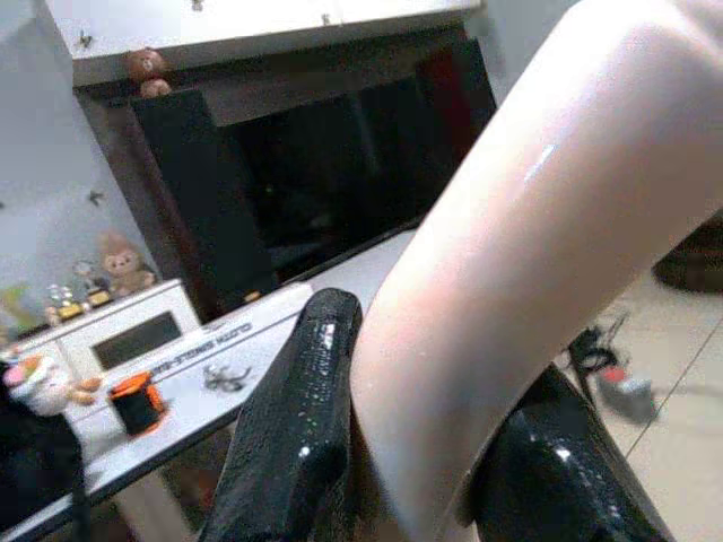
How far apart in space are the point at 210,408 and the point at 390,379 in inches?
32.86

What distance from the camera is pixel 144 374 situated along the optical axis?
848mm

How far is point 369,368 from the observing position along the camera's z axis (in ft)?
0.212

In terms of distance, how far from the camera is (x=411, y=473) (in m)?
0.062

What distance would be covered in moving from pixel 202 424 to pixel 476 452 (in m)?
0.796

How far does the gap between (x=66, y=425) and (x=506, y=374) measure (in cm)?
85.0

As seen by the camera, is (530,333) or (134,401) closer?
(530,333)

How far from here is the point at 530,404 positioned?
61mm

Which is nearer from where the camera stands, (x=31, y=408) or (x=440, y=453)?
(x=440, y=453)

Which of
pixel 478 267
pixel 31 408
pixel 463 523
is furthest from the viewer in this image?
pixel 31 408

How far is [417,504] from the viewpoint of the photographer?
6.3 cm

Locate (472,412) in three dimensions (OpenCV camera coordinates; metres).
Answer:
(0.015, 0.019, 0.060)

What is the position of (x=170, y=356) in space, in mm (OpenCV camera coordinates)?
(-447, 211, 1068)

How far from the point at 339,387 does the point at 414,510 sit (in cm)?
2.1

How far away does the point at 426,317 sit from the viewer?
0.060 m

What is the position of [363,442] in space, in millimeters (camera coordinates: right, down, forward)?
(0, 25, 64)

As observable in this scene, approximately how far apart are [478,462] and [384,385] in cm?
1.7

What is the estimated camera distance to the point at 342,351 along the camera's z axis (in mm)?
68

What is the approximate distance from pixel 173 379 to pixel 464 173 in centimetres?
106.4

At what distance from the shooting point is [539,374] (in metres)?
0.061

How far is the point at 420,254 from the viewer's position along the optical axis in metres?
0.063

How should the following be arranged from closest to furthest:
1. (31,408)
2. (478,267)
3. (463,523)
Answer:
(478,267), (463,523), (31,408)
